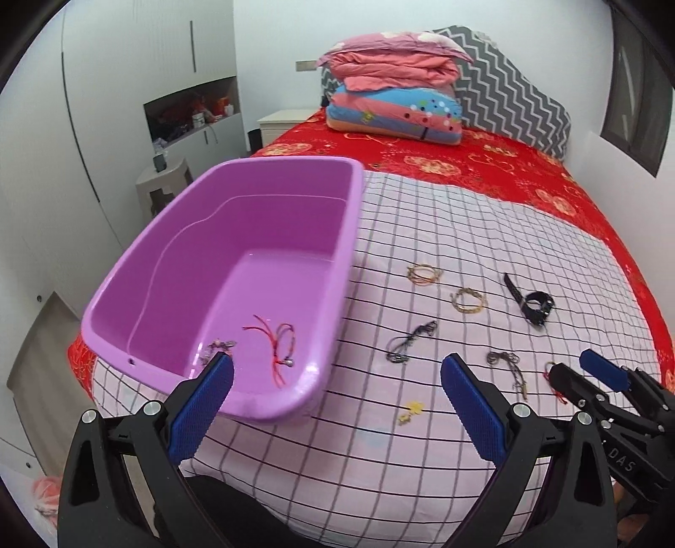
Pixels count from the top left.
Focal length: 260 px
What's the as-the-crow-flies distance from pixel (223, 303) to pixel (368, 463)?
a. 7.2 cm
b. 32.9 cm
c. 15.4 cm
b
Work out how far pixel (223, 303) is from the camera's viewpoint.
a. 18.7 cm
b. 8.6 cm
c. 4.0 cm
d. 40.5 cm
d
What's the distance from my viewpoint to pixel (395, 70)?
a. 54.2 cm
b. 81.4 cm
b
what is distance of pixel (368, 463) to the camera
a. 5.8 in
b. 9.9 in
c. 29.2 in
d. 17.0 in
b
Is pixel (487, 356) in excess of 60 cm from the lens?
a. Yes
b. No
b
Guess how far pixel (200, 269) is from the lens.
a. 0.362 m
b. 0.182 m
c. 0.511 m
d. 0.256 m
a
